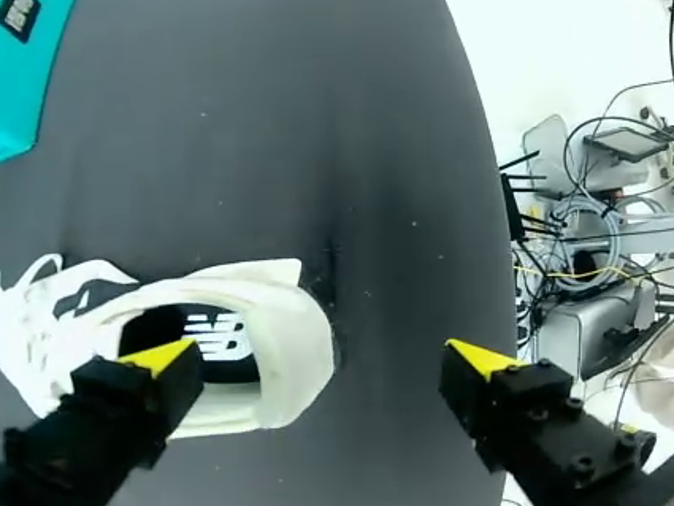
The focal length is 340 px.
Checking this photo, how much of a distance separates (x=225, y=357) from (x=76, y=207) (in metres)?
0.181

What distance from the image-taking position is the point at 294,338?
0.439ft

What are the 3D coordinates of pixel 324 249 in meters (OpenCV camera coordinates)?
(-0.009, -0.002, 0.228)

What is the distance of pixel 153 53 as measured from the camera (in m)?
0.220

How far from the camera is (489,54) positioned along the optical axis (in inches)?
40.88

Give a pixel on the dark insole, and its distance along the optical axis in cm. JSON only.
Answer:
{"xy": [218, 337], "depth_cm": 18.6}

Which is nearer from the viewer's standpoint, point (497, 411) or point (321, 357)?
point (497, 411)

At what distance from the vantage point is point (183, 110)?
0.222m

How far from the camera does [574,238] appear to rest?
85.0 cm

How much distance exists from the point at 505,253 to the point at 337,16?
240mm

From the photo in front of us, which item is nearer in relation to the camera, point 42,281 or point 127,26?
point 42,281

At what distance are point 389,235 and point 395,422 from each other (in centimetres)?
14.3

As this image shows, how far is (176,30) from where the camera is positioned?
0.222m

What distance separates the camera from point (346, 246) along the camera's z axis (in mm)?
229

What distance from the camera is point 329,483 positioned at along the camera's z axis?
0.226 metres

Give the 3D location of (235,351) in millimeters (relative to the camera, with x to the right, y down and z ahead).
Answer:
(-59, 59, 186)

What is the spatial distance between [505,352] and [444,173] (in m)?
0.151

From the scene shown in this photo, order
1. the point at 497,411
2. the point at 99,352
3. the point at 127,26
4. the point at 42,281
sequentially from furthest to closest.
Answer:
the point at 127,26, the point at 42,281, the point at 99,352, the point at 497,411
